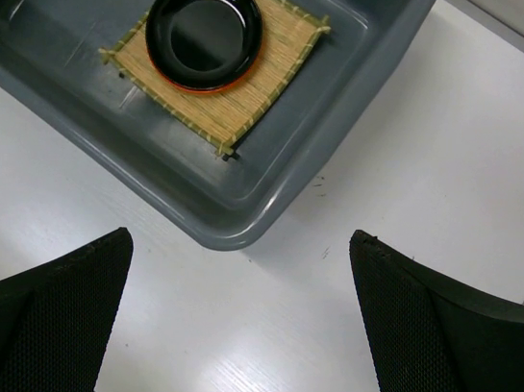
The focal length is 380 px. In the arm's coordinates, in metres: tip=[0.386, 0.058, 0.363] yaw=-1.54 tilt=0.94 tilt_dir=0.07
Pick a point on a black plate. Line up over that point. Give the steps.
Black plate: pixel (204, 25)
Spot straight below the gripper: (261, 223)
Error right in the image ≈ -0.081 m
Error up in the image ≈ 0.256 m
Image right, in the arm's axes = (cos(yaw), sin(yaw)) = (cos(-1.54), sin(-1.54)) = (0.031, -1.000)
Image up, in the arm's axes = (-sin(yaw), cos(yaw)) = (1.000, 0.031)
Move = error right * image right + error up * image up = -0.081 * (0.031, -1.000) + 0.256 * (1.000, 0.031) = (0.253, 0.089) m
Target = tip + move = (0.386, 0.058) + (0.253, 0.089) = (0.639, 0.147) m
Length of the move = sqrt(0.253^2 + 0.089^2) = 0.268 m
Lined up to begin with (within 0.02 m)? 0.268 >= 0.02, so no
